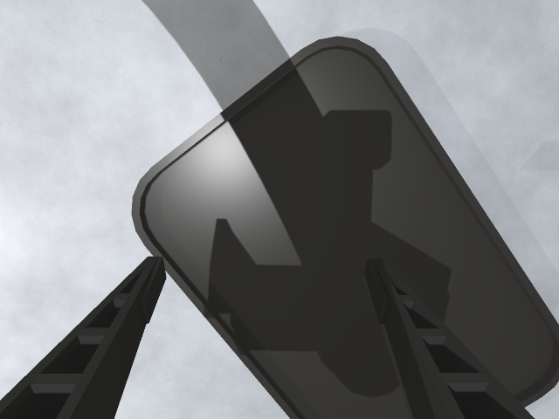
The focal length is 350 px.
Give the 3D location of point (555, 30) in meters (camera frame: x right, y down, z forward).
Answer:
(0.183, -0.118, 0.234)

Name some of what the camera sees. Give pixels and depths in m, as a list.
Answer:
- tray (310, 228): 0.255 m

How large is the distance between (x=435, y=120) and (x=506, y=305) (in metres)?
0.149

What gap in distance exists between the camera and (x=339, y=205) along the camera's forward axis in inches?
9.93

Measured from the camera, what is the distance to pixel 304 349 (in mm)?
272

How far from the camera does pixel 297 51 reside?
0.777ft

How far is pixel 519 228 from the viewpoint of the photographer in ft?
0.847

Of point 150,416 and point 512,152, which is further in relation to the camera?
point 150,416

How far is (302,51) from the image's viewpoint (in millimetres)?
226

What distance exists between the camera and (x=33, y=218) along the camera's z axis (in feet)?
0.843

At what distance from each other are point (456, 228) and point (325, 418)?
180mm

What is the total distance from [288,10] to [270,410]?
29.8 centimetres

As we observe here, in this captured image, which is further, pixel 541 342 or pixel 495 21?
pixel 541 342

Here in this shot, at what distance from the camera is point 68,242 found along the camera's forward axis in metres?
0.260

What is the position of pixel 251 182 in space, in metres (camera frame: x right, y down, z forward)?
(-0.020, -0.019, 0.249)

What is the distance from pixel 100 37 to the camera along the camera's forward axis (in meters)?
0.235

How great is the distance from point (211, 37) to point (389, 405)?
0.997ft

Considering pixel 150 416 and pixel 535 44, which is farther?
pixel 150 416
